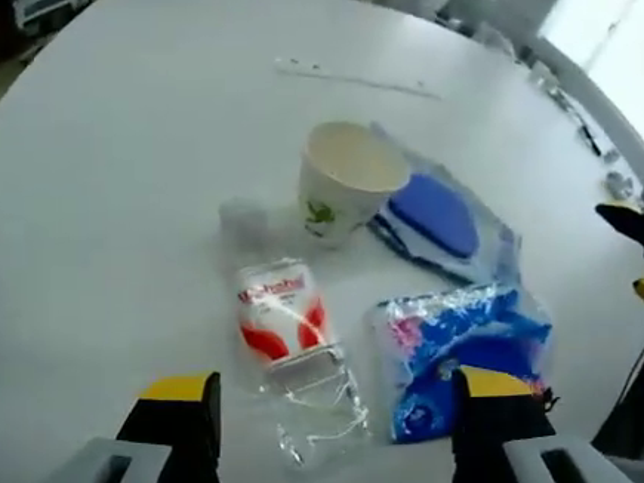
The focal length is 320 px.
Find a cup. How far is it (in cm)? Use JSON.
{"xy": [351, 171], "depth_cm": 20.8}
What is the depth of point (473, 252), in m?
0.290
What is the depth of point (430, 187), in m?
0.313
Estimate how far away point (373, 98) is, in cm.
41.2
